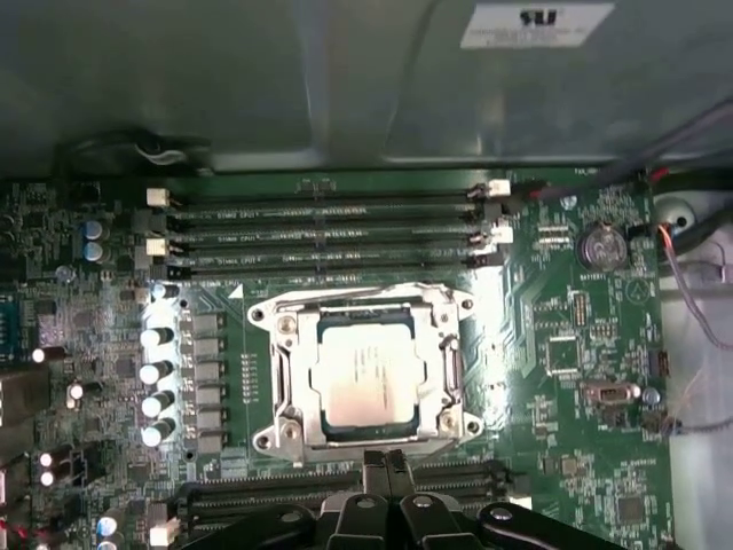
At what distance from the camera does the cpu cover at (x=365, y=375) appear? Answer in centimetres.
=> 19.5 centimetres
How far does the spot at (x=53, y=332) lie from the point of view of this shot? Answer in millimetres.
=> 193 millimetres
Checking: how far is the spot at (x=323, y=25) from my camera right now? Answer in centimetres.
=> 10.3 centimetres
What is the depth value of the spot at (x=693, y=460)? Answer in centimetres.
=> 23.0 centimetres
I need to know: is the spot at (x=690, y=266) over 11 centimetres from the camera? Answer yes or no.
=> Yes
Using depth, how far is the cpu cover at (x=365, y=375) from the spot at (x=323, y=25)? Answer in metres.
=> 0.136 metres
